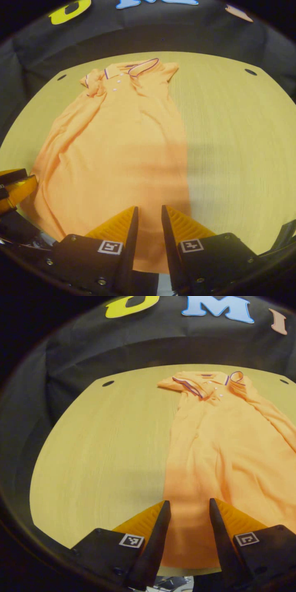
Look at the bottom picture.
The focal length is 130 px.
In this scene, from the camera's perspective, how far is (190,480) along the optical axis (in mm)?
167

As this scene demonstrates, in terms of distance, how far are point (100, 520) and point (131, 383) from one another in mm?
484

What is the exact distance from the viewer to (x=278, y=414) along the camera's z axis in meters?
0.185

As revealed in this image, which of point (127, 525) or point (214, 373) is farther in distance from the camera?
point (214, 373)

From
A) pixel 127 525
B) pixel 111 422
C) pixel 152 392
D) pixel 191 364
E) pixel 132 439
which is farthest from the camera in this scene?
pixel 191 364

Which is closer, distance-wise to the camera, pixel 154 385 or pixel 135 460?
pixel 135 460

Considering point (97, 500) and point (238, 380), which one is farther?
point (238, 380)

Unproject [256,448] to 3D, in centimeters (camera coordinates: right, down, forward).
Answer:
(17.5, 0.8, 16.3)

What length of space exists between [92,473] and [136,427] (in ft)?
0.442

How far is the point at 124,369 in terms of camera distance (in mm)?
616

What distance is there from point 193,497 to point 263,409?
28.0 centimetres

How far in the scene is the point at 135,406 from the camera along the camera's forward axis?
33.1cm

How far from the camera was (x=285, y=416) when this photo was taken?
17.0 cm

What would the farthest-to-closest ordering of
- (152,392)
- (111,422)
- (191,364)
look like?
(191,364) > (152,392) > (111,422)

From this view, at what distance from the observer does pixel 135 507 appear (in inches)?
6.57

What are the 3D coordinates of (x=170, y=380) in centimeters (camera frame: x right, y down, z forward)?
(5.4, -20.9, 34.0)

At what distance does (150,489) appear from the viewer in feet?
0.588

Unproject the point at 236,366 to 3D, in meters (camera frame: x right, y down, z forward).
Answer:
(0.413, -0.472, 0.454)

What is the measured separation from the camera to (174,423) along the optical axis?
0.814 feet

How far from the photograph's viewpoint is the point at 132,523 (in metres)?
0.095

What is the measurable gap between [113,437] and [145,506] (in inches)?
6.51

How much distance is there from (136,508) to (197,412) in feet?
0.757

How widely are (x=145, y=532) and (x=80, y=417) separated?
405 mm
